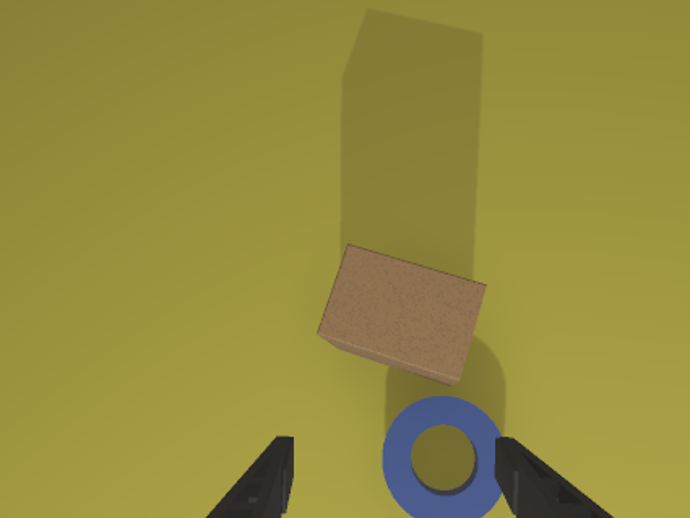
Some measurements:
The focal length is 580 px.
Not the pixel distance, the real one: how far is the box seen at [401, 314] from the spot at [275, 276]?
10.9 centimeters
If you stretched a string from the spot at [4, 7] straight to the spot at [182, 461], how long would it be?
32.8 centimeters
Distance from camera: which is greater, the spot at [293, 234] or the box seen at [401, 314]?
The spot at [293, 234]
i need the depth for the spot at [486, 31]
34.7 centimeters
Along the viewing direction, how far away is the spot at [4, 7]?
39.7 centimeters
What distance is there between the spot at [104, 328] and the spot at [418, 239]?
18.5 centimeters
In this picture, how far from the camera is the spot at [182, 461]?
30.8 centimeters
